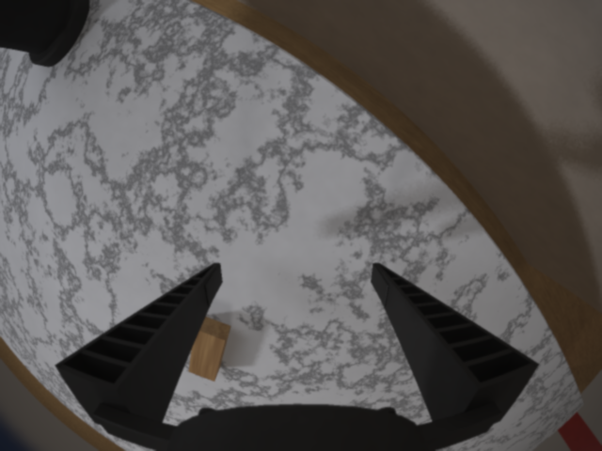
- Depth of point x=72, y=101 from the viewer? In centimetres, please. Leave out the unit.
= 16
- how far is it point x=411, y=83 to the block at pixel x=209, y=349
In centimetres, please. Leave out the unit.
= 70
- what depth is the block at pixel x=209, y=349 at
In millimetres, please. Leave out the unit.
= 192
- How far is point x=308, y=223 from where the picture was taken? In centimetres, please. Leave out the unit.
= 18
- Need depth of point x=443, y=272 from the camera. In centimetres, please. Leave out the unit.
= 19
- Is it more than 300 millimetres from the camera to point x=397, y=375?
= no
